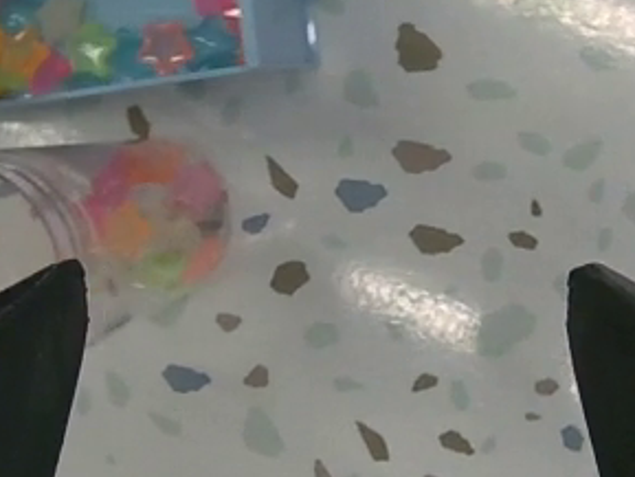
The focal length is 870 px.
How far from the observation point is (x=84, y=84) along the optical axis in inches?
12.98

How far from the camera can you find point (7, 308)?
0.118 metres

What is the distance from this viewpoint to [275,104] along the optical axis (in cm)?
32.4

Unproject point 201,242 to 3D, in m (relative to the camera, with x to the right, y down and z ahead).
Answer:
(-0.043, 0.001, 0.319)

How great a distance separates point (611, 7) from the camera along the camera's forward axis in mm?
290

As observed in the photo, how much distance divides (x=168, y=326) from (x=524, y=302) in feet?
0.455

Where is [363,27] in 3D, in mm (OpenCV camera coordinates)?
(17, -77, 311)

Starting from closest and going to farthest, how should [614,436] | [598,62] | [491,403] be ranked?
1. [614,436]
2. [598,62]
3. [491,403]

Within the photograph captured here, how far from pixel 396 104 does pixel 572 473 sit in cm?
14.8

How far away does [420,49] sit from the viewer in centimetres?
30.7

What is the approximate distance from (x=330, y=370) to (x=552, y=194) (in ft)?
0.348

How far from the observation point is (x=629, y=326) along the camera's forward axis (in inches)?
4.60

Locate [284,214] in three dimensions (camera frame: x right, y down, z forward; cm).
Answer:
(-1.2, -1.0, 32.9)

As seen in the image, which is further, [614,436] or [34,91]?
[34,91]

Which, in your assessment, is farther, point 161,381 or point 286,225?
point 161,381

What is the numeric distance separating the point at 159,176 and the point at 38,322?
0.595ft

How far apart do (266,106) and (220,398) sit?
4.58 inches

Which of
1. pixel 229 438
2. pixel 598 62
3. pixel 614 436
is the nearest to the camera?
pixel 614 436

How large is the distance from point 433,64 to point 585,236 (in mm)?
81

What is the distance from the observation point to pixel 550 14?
0.967 feet

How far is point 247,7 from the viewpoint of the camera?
0.801ft

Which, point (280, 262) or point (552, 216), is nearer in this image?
point (552, 216)

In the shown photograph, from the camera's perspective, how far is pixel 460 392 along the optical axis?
323 mm
